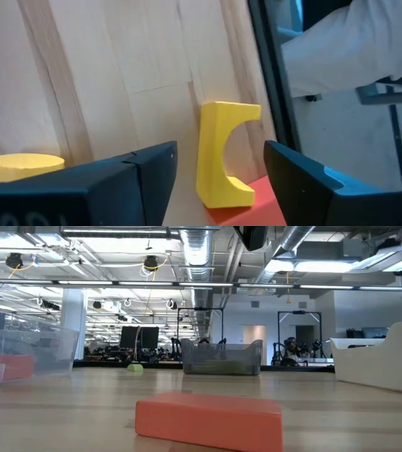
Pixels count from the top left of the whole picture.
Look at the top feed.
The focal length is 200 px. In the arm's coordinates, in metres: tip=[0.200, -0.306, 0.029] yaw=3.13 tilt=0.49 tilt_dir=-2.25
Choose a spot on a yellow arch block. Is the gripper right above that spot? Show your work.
Yellow arch block: pixel (216, 151)
Spot straight below the gripper: (218, 148)
Offset right in the picture ≈ -0.001 m
Offset up in the picture ≈ -0.001 m
Picture right, in the arm's axes = (cos(yaw), sin(yaw)) = (cos(3.13), sin(3.13)) = (-1.000, 0.012)
Picture up, in the arm's axes = (-sin(yaw), cos(yaw)) = (-0.012, -1.000)
Move = offset right × picture right + offset up × picture up = -0.001 × (-1.000, 0.012) + (-0.001) × (-0.012, -1.000) = (0.001, 0.001) m
Target = tip + move = (0.200, -0.306) + (0.001, 0.001) = (0.201, -0.305) m
Distance to move = √(0.001² + 0.001²) = 0.001 m
Lined up (within 0.02 m)? 0.001 < 0.02, so yes
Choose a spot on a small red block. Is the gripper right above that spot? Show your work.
Small red block: pixel (257, 195)
Spot straight below the gripper: (218, 148)
Offset right in the picture ≈ 0.031 m
Offset up in the picture ≈ -0.033 m
Picture right, in the arm's axes = (cos(yaw), sin(yaw)) = (cos(3.13), sin(3.13)) = (-1.000, 0.012)
Picture up, in the arm's axes = (-sin(yaw), cos(yaw)) = (-0.012, -1.000)
Move = offset right × picture right + offset up × picture up = 0.031 × (-1.000, 0.012) + (-0.033) × (-0.012, -1.000) = (-0.031, 0.033) m
Target = tip + move = (0.200, -0.306) + (-0.031, 0.033) = (0.169, -0.273) m
Distance to move = √((-0.031)² + 0.033²) = 0.045 m
Lined up (within 0.02 m)? 0.045 ≥ 0.02, so no
